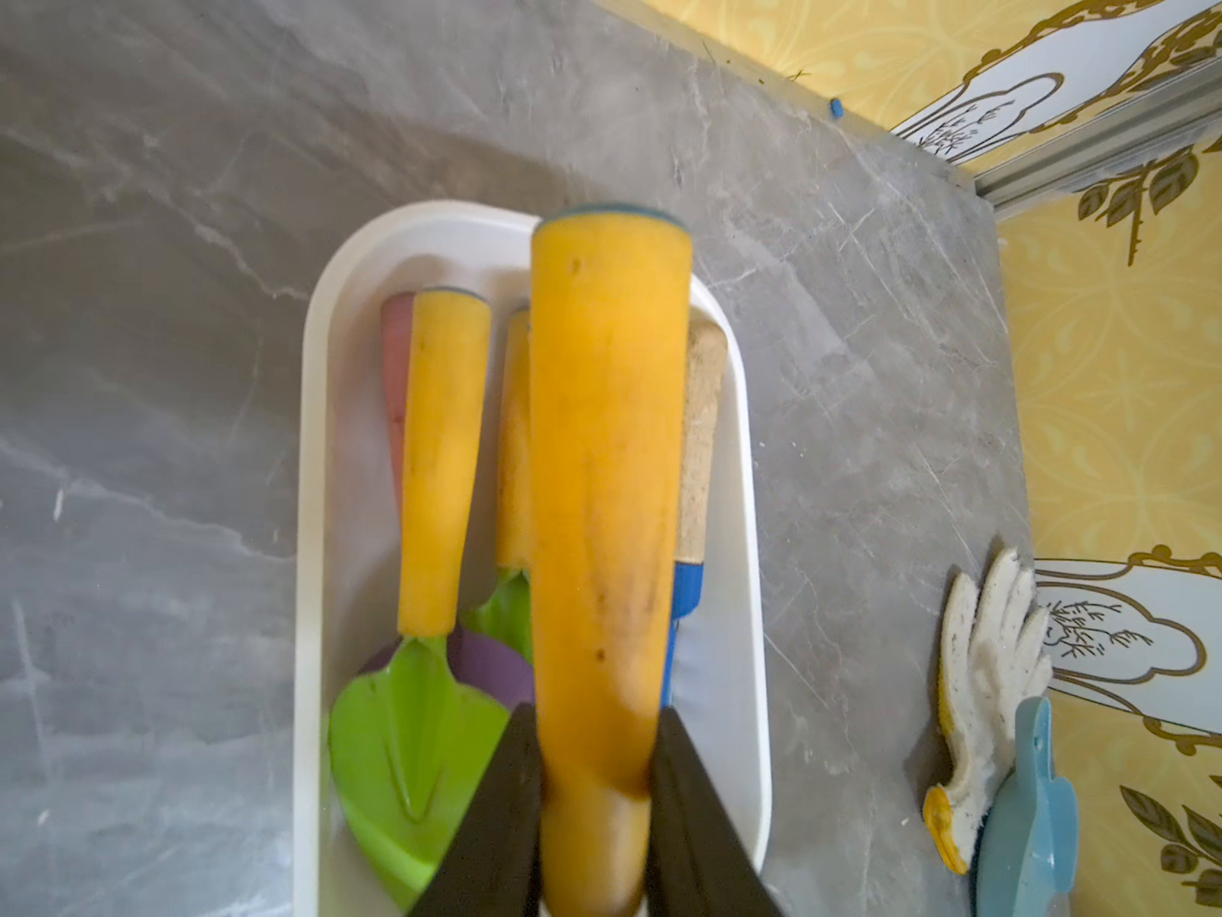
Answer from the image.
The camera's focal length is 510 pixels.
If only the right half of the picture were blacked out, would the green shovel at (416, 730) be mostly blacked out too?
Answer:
No.
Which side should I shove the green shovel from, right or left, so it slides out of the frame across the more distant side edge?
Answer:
Left.
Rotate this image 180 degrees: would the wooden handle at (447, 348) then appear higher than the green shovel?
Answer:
No.
